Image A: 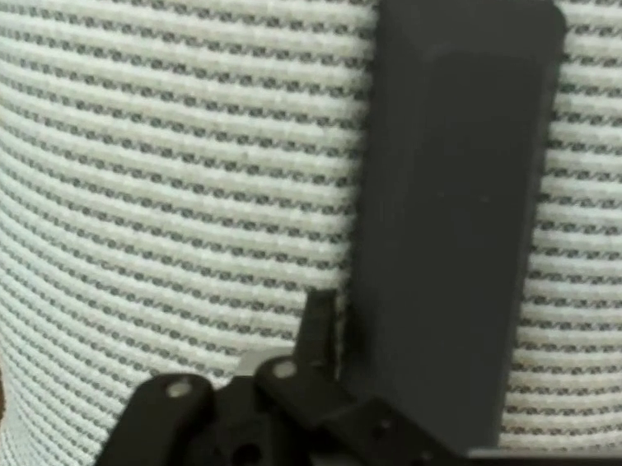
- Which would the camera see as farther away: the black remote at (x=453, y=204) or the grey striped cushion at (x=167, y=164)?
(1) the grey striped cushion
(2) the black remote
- 1
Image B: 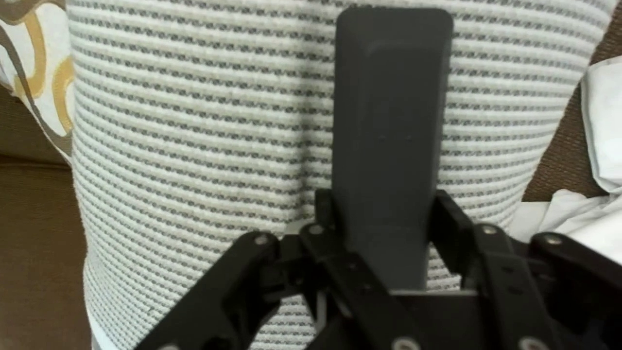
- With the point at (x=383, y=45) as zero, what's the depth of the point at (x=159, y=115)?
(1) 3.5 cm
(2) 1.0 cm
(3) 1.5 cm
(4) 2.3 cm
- 1
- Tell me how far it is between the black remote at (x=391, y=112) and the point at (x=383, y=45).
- 2.4 cm.
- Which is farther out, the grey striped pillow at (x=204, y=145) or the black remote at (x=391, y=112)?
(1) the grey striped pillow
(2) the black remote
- 1
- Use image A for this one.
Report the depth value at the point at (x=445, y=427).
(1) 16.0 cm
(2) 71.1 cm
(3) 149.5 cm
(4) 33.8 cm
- 1
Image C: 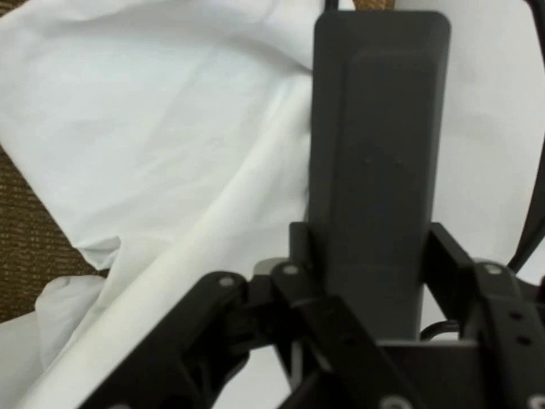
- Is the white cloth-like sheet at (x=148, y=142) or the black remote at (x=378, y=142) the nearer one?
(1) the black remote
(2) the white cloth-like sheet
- 1
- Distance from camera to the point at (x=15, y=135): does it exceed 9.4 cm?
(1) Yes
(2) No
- 1
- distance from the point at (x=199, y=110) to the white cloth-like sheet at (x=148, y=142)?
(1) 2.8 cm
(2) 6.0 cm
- 1
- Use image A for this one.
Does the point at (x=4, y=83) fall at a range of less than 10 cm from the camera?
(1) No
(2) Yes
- 1
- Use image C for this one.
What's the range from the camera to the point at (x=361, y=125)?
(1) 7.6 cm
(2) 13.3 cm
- 2
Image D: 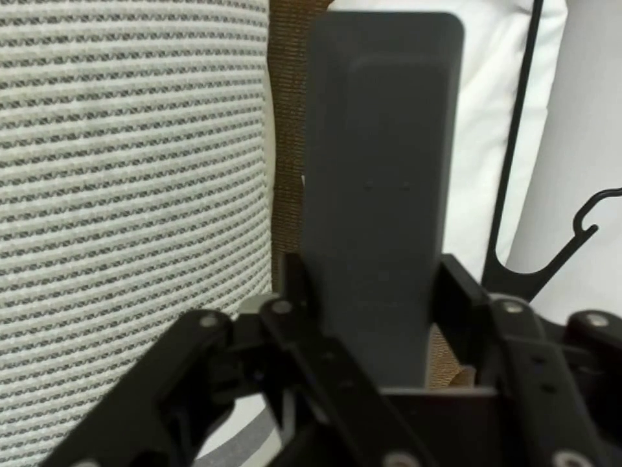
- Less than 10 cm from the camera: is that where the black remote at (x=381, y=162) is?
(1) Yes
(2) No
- 2
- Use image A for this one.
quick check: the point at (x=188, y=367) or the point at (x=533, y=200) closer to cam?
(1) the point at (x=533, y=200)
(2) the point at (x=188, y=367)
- 1
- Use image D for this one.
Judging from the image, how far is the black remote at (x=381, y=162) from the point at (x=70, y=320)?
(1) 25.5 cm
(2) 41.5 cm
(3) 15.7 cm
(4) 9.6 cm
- 3
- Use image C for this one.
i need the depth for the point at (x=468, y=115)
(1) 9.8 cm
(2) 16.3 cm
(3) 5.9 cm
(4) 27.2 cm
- 4
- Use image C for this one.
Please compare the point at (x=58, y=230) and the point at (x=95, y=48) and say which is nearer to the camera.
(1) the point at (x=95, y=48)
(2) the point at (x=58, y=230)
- 1
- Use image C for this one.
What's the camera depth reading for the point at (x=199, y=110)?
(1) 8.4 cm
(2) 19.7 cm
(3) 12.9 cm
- 2
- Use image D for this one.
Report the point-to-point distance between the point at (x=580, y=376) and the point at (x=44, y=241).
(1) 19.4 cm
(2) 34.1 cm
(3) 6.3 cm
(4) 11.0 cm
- 1
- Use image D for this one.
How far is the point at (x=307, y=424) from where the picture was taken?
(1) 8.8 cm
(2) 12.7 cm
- 1
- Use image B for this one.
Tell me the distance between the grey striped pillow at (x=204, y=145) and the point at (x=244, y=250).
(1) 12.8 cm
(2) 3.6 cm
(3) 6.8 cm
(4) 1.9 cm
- 3
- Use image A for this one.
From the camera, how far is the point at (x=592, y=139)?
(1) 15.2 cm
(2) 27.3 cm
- 1
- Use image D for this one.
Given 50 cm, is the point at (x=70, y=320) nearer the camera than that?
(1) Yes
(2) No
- 1
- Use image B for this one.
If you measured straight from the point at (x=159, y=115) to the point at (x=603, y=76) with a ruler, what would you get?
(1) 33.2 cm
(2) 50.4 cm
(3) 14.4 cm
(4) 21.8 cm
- 1
